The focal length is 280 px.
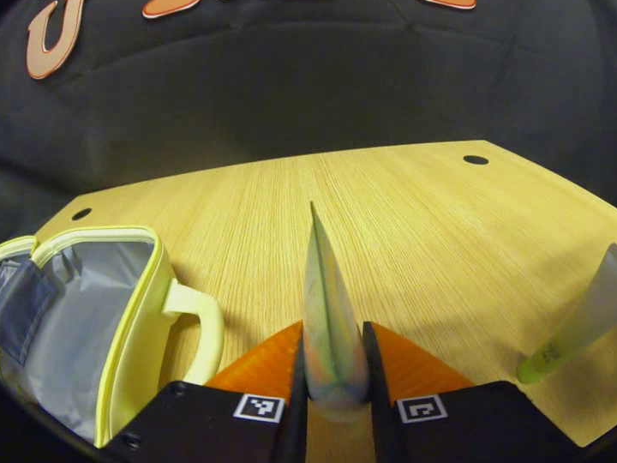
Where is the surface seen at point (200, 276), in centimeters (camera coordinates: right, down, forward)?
(-12.0, 5.8, 28.6)

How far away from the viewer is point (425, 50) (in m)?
0.42

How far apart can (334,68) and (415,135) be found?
0.27 metres

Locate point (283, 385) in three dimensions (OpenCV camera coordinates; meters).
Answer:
(-0.011, 0.064, 0.086)

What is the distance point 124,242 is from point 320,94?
1.517ft

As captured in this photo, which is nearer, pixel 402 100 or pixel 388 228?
pixel 388 228

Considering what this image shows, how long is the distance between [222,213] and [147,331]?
270 millimetres

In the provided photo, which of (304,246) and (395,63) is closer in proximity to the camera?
(304,246)

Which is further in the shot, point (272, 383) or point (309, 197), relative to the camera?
point (309, 197)

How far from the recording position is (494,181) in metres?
0.39

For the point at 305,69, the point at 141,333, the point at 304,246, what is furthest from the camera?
the point at 305,69

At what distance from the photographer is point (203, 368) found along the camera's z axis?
11.3cm

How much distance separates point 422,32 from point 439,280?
0.55 m

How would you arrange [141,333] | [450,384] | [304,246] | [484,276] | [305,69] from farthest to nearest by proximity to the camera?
[305,69], [304,246], [484,276], [141,333], [450,384]

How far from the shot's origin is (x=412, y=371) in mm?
89

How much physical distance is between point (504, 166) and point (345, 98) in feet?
1.22

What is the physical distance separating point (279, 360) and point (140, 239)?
21.4 centimetres

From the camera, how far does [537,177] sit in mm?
388

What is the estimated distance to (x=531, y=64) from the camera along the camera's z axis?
417mm

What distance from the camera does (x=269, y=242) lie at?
0.33 metres

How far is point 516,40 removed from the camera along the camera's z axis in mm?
371

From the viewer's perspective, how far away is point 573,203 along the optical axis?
0.967ft

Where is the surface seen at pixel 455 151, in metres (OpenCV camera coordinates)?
(0.330, -0.202, 0.530)
